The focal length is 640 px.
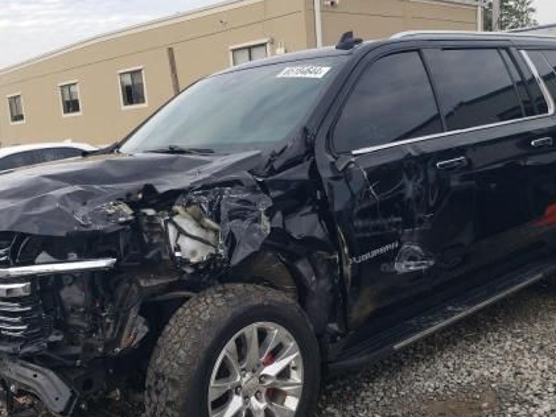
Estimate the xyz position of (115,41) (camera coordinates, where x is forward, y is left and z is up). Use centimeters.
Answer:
(2222, 556, 570)

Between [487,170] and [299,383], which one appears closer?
[299,383]

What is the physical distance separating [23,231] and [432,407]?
222 centimetres

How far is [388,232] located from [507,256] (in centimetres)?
127

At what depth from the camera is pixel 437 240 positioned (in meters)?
3.57

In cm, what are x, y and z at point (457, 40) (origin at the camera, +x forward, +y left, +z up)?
(412, -113, 106)

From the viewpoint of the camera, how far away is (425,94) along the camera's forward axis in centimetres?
376

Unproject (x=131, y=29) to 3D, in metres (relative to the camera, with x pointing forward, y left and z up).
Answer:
(21.51, 4.85, 5.90)

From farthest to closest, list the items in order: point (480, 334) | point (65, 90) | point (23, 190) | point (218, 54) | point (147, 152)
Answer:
point (65, 90), point (218, 54), point (480, 334), point (147, 152), point (23, 190)

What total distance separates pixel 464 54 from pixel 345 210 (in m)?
1.60

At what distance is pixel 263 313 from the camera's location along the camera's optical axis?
273 cm

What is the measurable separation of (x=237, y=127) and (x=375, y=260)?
1057mm

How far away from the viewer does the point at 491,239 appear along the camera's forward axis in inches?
155

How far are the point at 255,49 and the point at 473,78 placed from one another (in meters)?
13.9

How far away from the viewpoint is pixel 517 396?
11.1 ft

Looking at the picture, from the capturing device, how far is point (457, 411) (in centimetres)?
328

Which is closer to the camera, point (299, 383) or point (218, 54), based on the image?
point (299, 383)

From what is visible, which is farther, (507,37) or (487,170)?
(507,37)

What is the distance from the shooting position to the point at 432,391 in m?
3.53

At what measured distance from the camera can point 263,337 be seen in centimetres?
279

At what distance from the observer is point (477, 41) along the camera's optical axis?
14.0 ft

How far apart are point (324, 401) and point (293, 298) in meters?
0.75

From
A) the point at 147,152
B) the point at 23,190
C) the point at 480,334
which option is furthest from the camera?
the point at 480,334
